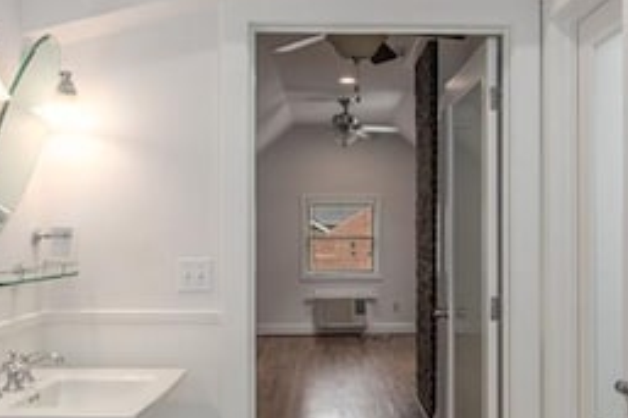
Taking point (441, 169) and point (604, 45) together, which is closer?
point (604, 45)

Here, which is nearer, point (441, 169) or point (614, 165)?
point (614, 165)

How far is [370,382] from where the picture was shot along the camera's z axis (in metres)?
7.46

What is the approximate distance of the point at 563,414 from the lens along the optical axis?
9.21 ft

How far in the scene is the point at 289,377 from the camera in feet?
25.4

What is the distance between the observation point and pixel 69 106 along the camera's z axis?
299cm

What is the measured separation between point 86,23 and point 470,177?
1576 mm

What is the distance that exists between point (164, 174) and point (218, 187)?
0.62 feet

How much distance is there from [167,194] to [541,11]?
141 cm

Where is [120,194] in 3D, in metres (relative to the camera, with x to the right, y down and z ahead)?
(-0.64, -0.05, 2.97)

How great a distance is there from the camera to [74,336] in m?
2.99

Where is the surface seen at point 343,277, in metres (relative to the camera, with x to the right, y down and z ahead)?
(0.38, 0.87, 10.93)

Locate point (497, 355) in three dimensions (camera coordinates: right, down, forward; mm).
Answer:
(648, 518, 3015)

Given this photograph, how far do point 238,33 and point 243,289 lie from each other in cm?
86

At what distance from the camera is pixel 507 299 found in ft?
9.64

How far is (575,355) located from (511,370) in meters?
0.23

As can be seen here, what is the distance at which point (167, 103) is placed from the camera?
2.97 meters

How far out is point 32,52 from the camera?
8.59ft

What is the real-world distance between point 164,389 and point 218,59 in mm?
1104

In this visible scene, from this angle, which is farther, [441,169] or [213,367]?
[441,169]

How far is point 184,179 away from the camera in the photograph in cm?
296
